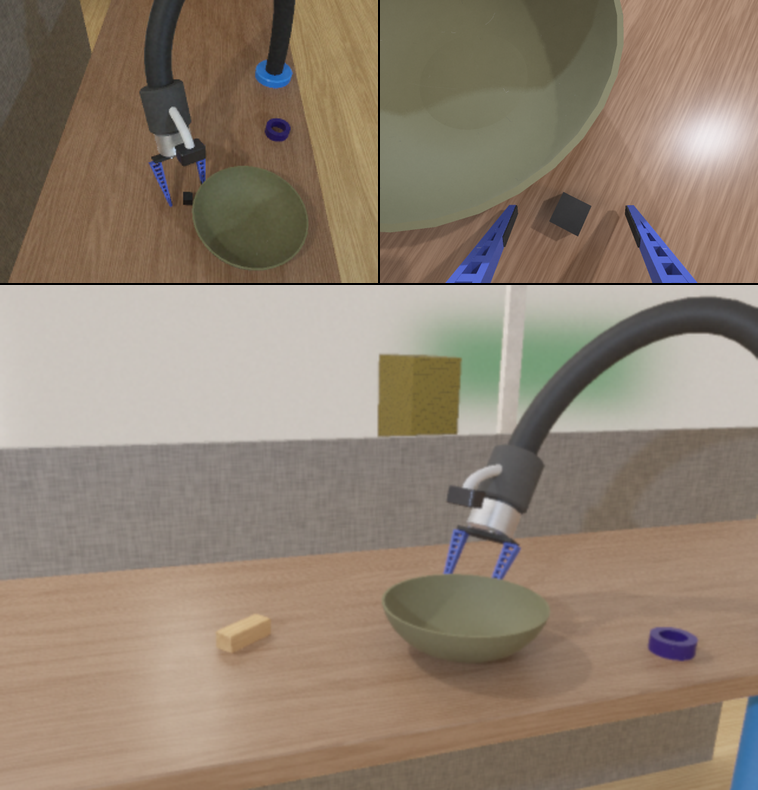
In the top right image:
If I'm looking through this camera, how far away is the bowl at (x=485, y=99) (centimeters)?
14.9cm
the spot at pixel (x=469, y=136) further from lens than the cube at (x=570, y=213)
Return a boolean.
True
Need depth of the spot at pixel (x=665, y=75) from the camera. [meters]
0.157m
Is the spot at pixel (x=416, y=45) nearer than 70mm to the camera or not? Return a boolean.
False
